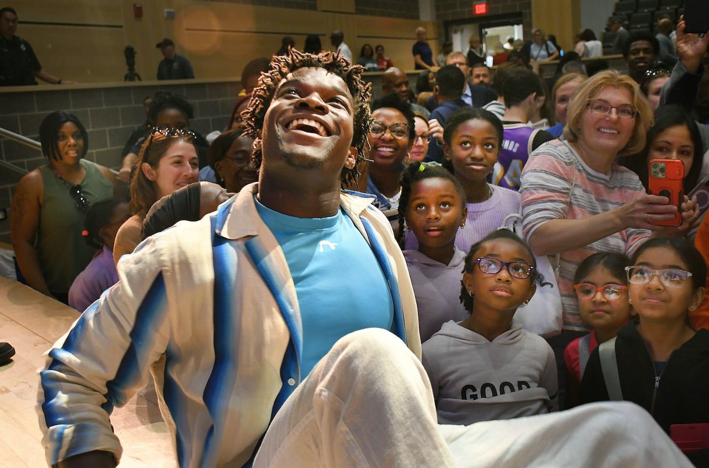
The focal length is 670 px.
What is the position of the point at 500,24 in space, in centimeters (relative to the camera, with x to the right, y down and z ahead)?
(361, -515, 1648)

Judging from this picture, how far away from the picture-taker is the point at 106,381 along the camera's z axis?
1.33m

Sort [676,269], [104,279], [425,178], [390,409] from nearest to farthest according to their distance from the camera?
[390,409]
[676,269]
[425,178]
[104,279]

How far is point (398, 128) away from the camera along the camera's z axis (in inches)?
123

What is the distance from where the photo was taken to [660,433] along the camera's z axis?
121 cm

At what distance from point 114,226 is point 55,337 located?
64 centimetres

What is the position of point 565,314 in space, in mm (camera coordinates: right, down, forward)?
(751, 285, 2379)

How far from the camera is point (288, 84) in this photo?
63.8 inches

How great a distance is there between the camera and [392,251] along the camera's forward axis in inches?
66.2

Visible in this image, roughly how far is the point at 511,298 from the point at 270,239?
3.60ft

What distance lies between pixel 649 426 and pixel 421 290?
1312mm

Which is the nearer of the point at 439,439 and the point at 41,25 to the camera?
the point at 439,439

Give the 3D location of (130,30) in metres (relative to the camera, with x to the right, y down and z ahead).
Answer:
(-3.29, -2.99, 9.83)

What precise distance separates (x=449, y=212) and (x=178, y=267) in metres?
1.42

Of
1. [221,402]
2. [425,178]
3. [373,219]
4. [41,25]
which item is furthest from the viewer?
[41,25]

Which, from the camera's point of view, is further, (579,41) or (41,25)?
(579,41)

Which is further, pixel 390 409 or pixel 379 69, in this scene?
pixel 379 69

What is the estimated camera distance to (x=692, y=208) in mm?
2211

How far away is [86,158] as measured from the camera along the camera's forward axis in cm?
582

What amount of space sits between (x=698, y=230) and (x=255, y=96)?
1.52 metres

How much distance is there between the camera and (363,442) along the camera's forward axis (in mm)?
1076

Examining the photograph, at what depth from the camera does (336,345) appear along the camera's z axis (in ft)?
3.77

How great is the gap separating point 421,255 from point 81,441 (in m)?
1.54
